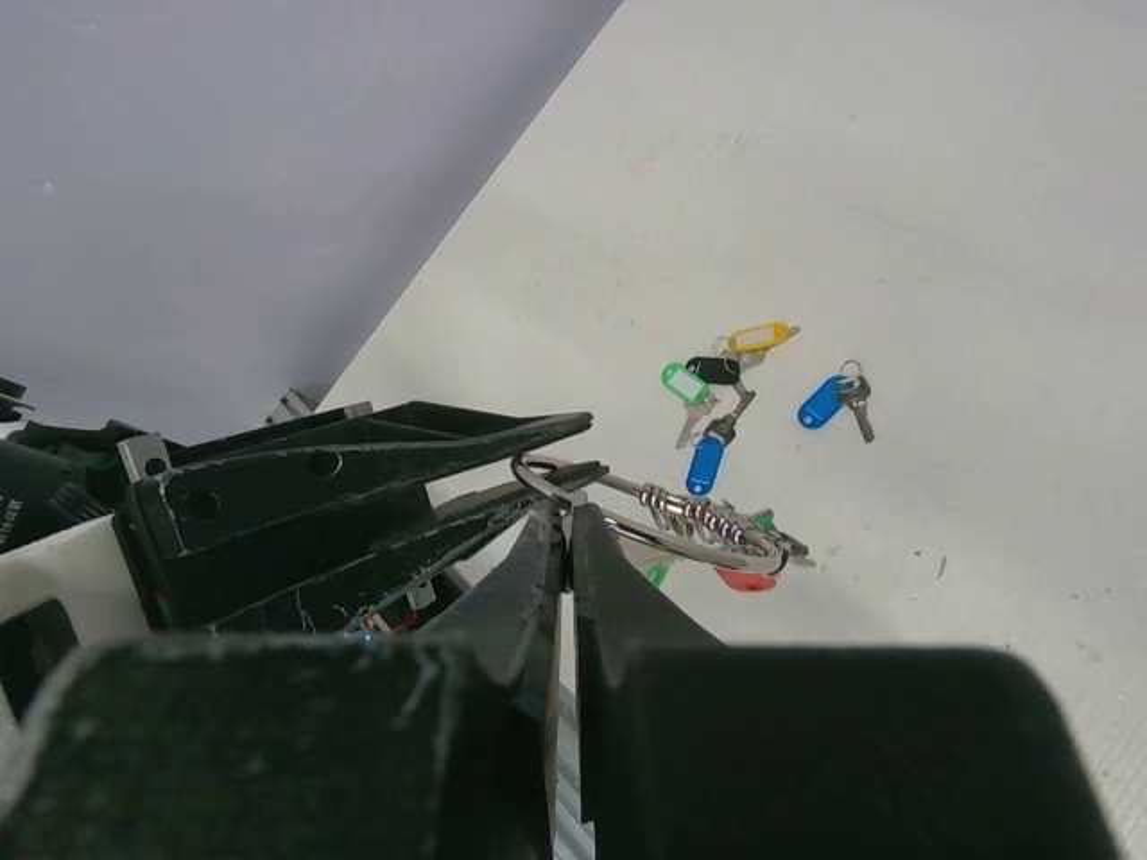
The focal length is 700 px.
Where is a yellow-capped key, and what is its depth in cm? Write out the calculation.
Position in the image: (755, 339)
Edge pixels: (728, 345), (798, 329)
Size in the image = sqrt((798 - 728)^2 + (345 - 329)^2) = 72 px
True size: about 5.6 cm
Distance = focal length * true size / size in the image = 700 * 5.6 / 72 = 54.4 cm
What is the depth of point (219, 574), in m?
0.182
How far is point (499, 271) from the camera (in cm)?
73.8
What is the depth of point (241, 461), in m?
0.178
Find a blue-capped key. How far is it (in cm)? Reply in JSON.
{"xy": [818, 411], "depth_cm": 51.7}
